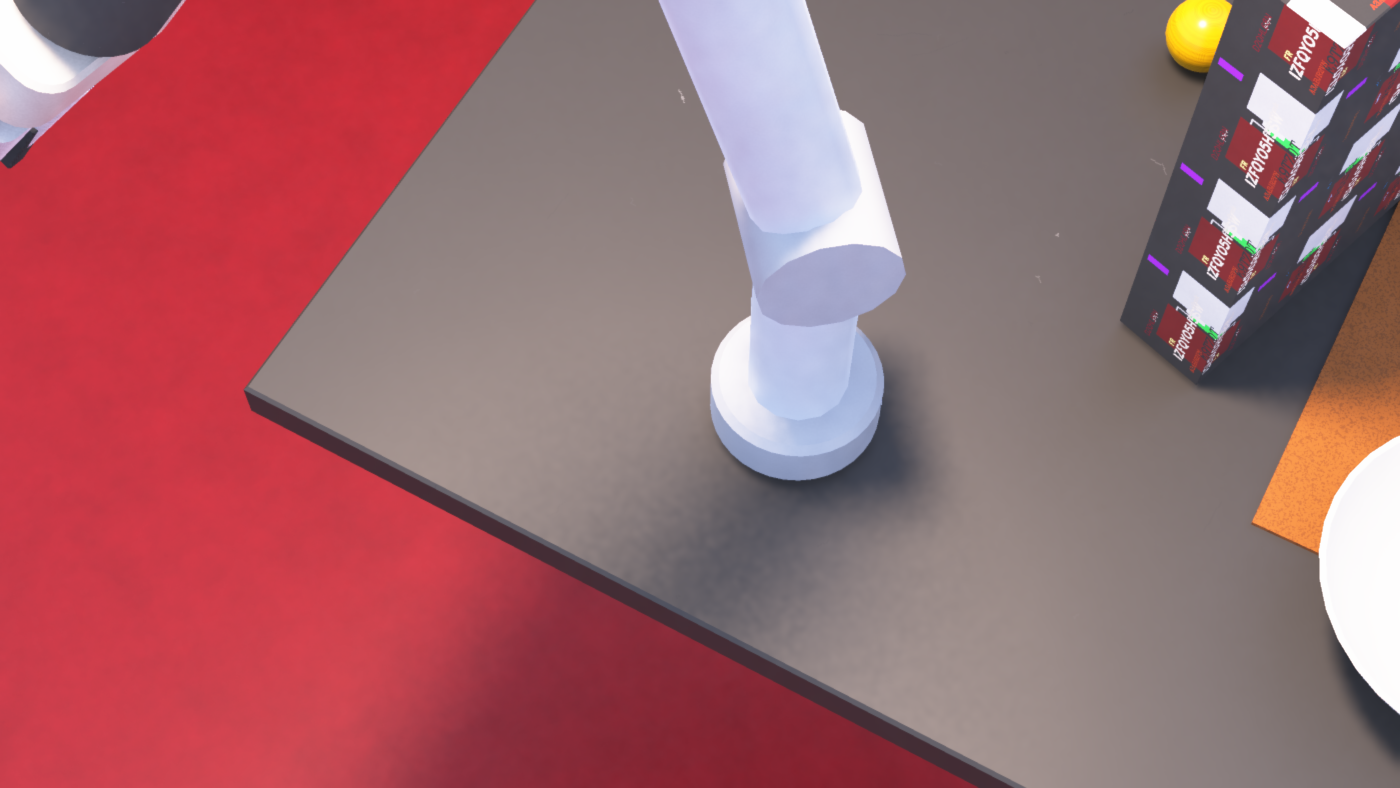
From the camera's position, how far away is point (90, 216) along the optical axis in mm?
2114

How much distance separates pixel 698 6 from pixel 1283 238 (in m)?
0.385

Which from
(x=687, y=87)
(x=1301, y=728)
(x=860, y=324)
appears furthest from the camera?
(x=687, y=87)

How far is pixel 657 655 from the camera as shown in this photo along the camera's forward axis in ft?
6.219

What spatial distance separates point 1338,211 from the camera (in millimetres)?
1070

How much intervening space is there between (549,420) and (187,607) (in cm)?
91.7

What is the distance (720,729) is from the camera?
1.863 meters

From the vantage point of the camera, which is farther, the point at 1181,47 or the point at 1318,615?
the point at 1181,47

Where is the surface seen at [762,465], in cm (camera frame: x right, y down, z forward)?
(3.2, 3.6, 107.5)

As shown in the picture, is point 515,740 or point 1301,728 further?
point 515,740

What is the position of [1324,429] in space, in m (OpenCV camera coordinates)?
(0.323, 0.018, 1.099)

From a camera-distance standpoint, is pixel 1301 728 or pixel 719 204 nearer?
pixel 1301 728

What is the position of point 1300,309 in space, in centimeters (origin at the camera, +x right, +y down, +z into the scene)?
(32.1, -4.5, 113.6)

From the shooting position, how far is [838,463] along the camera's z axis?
3.530 feet

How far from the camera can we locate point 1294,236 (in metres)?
1.035

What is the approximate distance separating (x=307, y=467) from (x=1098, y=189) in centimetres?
101.6

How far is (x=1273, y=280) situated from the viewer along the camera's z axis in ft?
3.512

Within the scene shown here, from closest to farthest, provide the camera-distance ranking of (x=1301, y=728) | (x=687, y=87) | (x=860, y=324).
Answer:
(x=1301, y=728) → (x=860, y=324) → (x=687, y=87)

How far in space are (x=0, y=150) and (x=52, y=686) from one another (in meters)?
1.273

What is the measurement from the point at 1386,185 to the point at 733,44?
0.478 m

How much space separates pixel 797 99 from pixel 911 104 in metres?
0.383

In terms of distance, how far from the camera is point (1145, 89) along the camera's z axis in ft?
3.953

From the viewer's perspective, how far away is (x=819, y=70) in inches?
32.85
